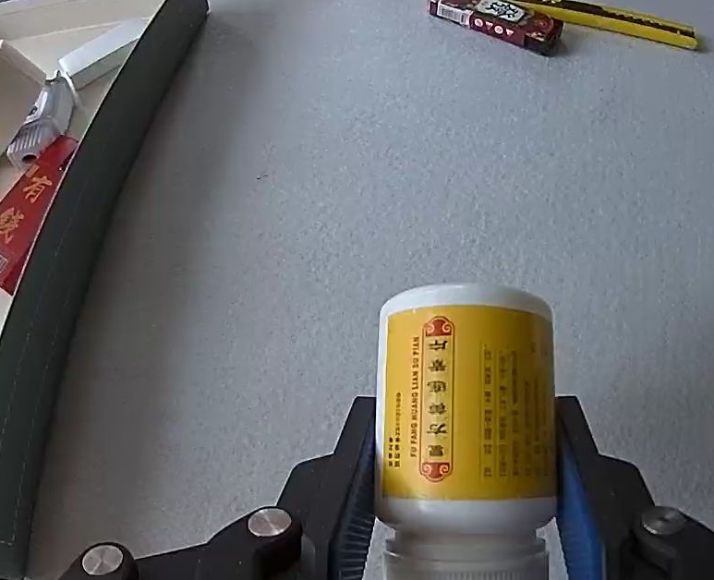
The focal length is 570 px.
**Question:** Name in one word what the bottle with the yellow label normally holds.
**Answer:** Medicine

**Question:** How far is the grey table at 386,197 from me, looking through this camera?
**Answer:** approx. 0.209 metres

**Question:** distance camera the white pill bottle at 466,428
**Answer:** approx. 0.090 metres

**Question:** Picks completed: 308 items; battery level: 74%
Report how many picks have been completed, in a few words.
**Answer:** 308 items

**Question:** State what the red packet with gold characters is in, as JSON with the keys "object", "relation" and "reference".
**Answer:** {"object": "red packet with gold characters", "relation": "in", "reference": "dark green-edged tray"}

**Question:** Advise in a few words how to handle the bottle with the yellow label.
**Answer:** Grip gently, keep the cap closed

